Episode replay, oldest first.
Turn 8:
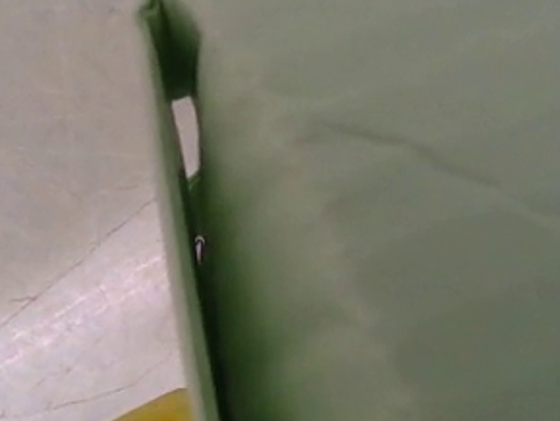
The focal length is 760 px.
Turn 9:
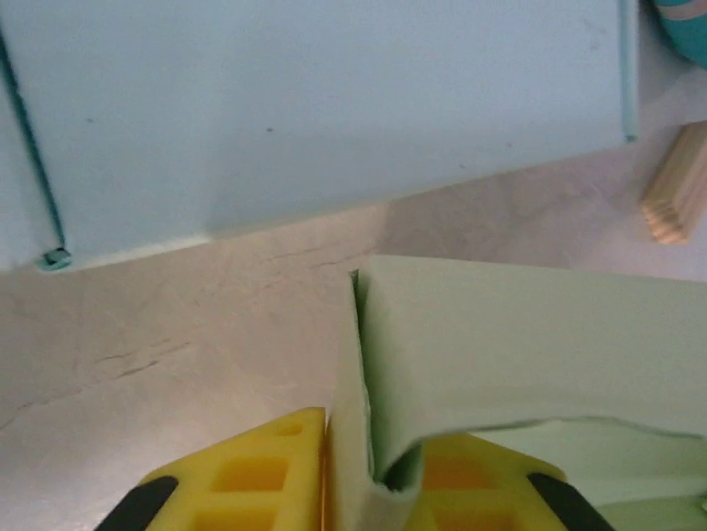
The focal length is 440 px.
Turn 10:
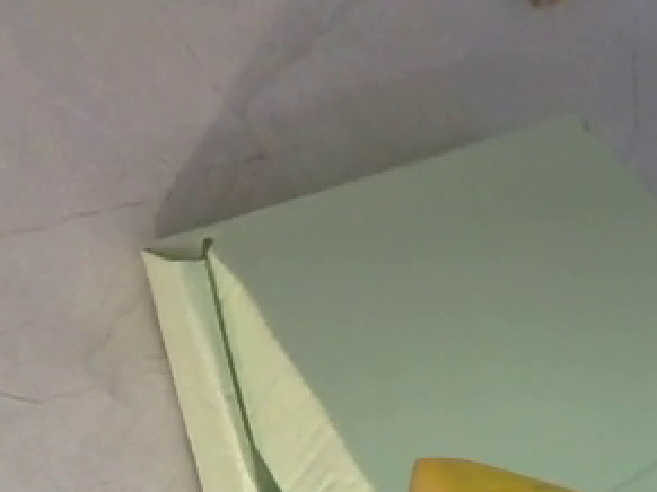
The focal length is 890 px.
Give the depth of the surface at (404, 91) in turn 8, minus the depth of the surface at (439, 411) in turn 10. -15.5 cm
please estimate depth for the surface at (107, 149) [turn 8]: approximately 23.3 cm
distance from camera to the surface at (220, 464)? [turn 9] approximately 6.8 cm
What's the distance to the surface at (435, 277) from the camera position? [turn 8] approximately 6.2 cm
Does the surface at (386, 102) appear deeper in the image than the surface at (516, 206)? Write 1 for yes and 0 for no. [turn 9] 0
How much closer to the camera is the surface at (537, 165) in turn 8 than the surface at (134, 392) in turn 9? 3.4 cm
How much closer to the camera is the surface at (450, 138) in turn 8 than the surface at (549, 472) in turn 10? 15.7 cm
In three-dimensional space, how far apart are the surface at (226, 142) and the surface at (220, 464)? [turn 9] approximately 5.0 cm
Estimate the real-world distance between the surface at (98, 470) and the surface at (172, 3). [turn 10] approximately 14.7 cm
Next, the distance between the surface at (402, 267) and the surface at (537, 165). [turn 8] approximately 1.6 cm
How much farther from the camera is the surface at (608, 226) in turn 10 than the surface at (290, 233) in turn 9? 16.8 cm
